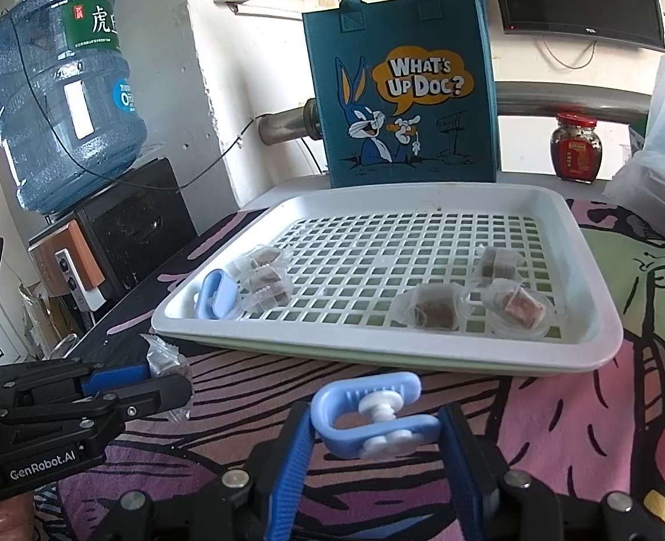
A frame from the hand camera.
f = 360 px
### Say how far pixel [412, 140] is from pixel [460, 505]. I need it in centimetres. Answer in a sentence.
That's roughly 48.4 centimeters.

### how far is pixel [519, 413] from pixel [220, 146] in real life
I need it in centimetres. Tell me briefly.
Best guess: 58.3 centimeters.

### how far is pixel [268, 201] from pixel [412, 445] in real life
I need it in centimetres. Tell me briefly.
approx 52.7 centimeters

### Less than 17 centimeters from the camera: is that where pixel [460, 505] is?
Yes

### Out of pixel [519, 413] and pixel [268, 201], which one is the farther away? Answer in a sentence.
I think pixel [268, 201].

### Camera-to-pixel [220, 146] range, in centimetres? Tell me briefly.
Close to 56.7 centimeters.

### How far away from the viewer does pixel [537, 486] sit, in centimetres? Tell me briefly.
6.1 centimeters from the camera.

### If you measured from the camera, would pixel [412, 445] or pixel [412, 140] be closer? Answer in a sentence.
Pretty sure it's pixel [412, 445].

